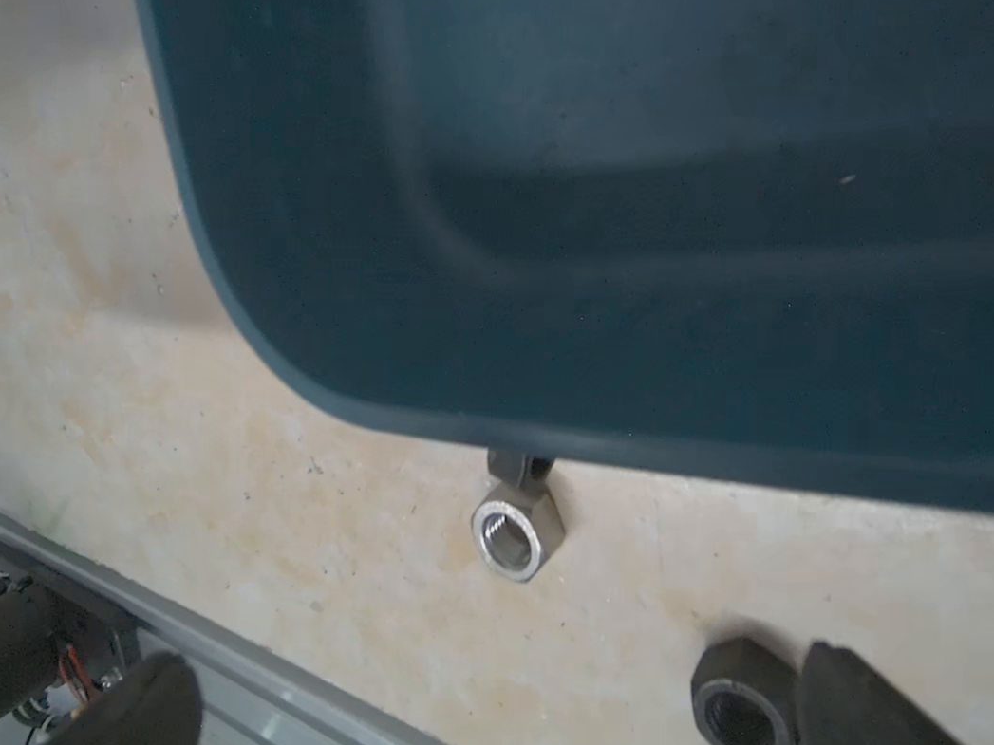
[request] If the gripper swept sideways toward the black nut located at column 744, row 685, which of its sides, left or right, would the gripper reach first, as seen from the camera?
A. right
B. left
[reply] B
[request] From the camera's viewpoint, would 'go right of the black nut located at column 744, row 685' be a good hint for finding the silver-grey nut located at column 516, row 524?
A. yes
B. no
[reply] B
